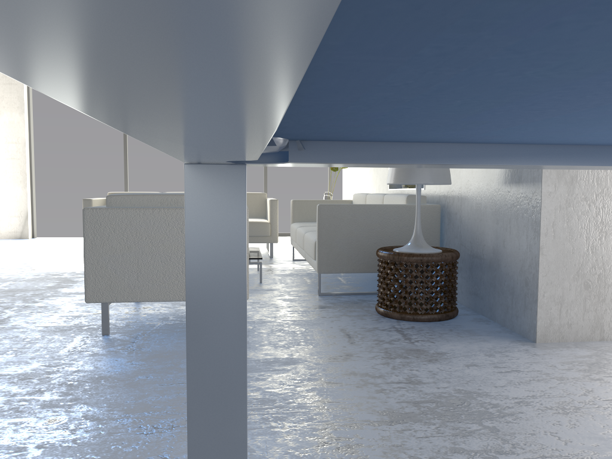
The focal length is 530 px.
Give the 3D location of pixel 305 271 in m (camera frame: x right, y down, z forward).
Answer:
(-0.01, 0.35, 4.45)

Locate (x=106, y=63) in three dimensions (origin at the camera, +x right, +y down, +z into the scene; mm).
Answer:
(-72, -60, 191)

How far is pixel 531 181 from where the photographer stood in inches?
94.6

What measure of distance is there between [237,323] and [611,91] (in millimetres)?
652

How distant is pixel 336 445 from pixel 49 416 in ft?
2.82

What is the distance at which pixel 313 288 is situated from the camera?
3659 millimetres

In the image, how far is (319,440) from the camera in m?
1.43

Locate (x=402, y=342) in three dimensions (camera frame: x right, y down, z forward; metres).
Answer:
(0.43, 0.50, 2.37)

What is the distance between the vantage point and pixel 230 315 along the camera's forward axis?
0.90 m

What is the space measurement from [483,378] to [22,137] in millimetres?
7158

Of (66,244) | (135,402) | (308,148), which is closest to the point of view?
(308,148)

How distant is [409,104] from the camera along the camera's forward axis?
500 millimetres

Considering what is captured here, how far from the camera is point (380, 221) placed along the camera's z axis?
337cm

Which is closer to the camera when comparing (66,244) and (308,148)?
(308,148)

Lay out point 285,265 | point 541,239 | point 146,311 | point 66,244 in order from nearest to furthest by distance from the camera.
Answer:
point 541,239
point 146,311
point 285,265
point 66,244

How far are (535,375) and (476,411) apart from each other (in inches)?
17.8

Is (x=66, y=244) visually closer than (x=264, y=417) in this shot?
No

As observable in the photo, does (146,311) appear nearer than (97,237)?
No

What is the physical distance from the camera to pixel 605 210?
236cm

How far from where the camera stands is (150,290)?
245 cm

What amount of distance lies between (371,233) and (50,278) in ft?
8.11

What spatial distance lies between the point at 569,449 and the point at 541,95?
1.26 metres

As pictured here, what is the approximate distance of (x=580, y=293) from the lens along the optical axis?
2.37 meters
